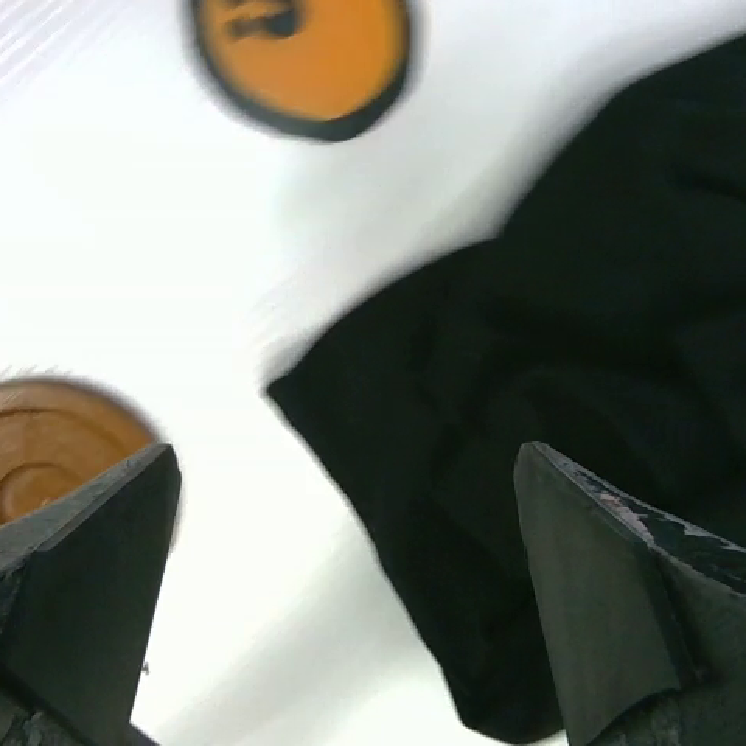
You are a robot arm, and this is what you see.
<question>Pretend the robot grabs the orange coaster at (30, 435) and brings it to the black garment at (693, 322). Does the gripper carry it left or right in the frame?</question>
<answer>right</answer>
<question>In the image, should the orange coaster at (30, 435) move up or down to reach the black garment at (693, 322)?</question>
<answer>up</answer>
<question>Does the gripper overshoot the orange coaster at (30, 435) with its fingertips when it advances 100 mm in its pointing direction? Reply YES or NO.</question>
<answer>YES</answer>
